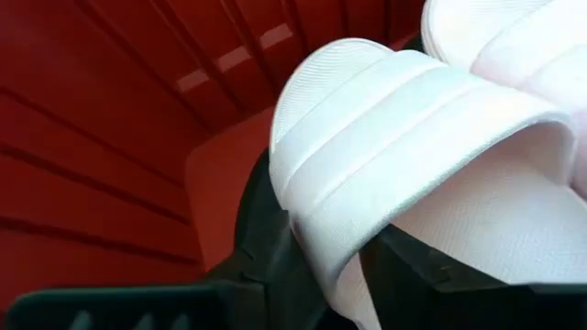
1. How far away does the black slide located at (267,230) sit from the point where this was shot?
8.6 cm
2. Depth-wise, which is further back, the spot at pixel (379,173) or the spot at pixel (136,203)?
the spot at pixel (136,203)
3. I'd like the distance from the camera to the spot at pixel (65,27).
15.0 cm
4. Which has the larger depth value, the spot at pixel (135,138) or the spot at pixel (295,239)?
the spot at pixel (135,138)
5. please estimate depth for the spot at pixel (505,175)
12.8 cm
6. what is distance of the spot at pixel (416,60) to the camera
11.6 cm
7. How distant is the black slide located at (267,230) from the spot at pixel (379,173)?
3.8 cm
